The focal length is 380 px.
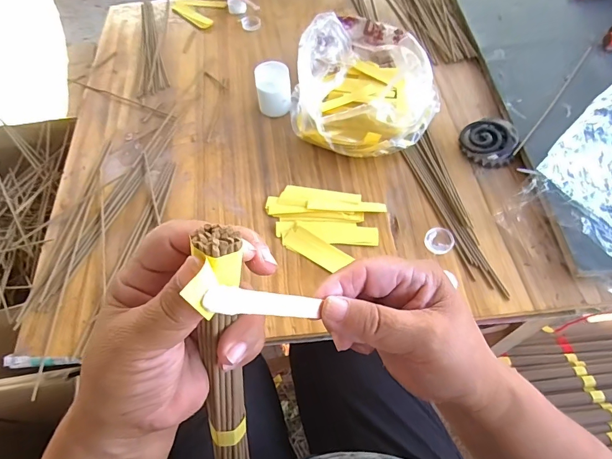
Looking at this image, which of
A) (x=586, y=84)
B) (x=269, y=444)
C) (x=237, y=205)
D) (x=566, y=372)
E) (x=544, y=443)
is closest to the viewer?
(x=544, y=443)

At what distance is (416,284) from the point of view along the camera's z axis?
0.203 m

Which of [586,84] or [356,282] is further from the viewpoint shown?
[586,84]

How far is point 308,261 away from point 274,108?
0.929 ft

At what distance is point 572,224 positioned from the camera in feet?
1.620

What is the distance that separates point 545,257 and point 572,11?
0.561m

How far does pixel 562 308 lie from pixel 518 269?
0.220 feet

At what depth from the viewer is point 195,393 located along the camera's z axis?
0.193 metres

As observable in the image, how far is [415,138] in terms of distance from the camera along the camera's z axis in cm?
59.0

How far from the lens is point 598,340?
0.837 m

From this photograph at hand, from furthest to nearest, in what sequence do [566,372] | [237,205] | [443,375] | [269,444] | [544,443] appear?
[566,372]
[237,205]
[269,444]
[544,443]
[443,375]

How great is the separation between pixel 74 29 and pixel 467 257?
175.1 cm

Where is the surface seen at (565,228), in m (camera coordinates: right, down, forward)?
(0.335, 0.001, 0.494)

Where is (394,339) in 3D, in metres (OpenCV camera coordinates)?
(0.044, 0.055, 0.184)

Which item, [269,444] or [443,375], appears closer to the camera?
[443,375]

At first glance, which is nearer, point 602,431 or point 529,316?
point 529,316

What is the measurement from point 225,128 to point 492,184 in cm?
42.8

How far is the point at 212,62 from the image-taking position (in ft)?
2.427

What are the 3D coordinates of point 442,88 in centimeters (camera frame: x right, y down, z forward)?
(23.3, -23.8, 67.1)

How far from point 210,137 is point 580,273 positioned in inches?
22.14

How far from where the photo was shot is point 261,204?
1.839 ft

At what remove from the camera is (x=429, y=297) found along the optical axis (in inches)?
7.89

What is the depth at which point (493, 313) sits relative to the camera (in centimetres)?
46.1
